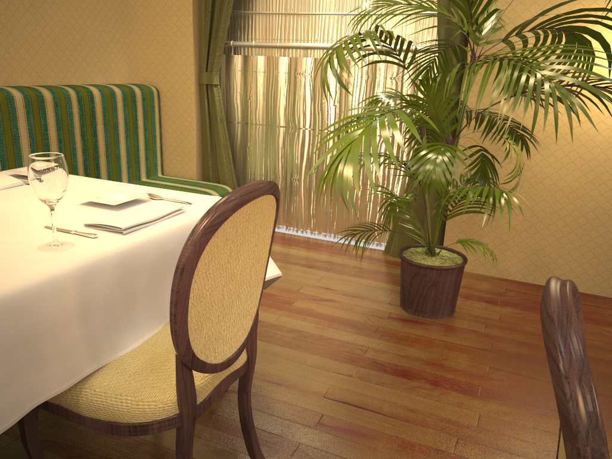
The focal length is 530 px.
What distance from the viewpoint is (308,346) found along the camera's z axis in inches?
93.8

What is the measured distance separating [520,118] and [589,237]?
79 cm

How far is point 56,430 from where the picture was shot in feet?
5.86

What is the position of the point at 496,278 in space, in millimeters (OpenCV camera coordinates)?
(1172, 300, 3263)

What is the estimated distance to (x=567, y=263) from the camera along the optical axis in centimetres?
310

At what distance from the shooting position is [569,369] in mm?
544

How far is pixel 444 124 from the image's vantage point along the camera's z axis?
8.03 feet

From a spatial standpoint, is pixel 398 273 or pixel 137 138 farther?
pixel 137 138

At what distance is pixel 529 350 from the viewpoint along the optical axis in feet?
7.96

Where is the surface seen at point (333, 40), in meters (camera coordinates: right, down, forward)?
(0.18, -1.27, 3.55)

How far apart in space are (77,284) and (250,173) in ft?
9.35

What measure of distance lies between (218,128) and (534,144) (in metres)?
2.12

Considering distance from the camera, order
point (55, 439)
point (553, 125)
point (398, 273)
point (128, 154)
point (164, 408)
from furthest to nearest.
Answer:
1. point (128, 154)
2. point (398, 273)
3. point (553, 125)
4. point (55, 439)
5. point (164, 408)

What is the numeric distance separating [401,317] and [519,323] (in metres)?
0.60

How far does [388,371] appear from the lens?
2.21m

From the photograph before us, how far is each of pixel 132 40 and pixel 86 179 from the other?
2187 mm

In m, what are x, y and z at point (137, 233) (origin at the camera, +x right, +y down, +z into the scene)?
(-0.46, 0.01, 1.44)

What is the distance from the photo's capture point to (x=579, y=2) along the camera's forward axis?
108 inches

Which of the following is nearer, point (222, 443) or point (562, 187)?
point (222, 443)

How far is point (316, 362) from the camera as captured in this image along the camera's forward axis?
2.26 m

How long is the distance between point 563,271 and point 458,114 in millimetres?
1157

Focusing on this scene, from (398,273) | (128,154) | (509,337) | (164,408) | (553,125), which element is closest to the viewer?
(164,408)

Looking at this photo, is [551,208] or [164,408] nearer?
[164,408]
